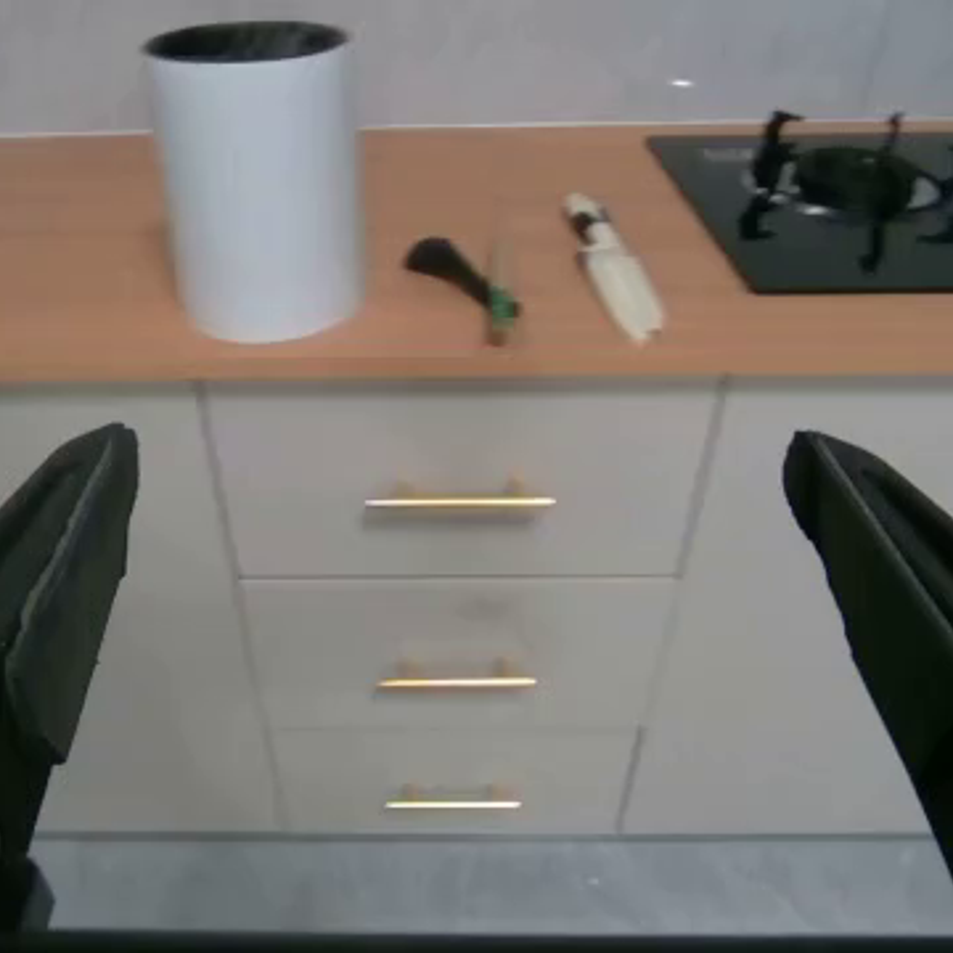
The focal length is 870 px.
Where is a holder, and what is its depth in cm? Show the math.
Position in the image: (255, 181)
Edge pixels: (164, 192), (359, 170)
Apparent size = √((359 − 164)² + (192 − 170)²) = 196 px
Physical size ≈ 12.8 cm
Depth = focal length × physical size / apparent size = 870 × 12.8 / 196 = 56.8 cm
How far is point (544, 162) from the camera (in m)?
0.899
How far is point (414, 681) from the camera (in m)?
0.790
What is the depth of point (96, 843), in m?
1.105
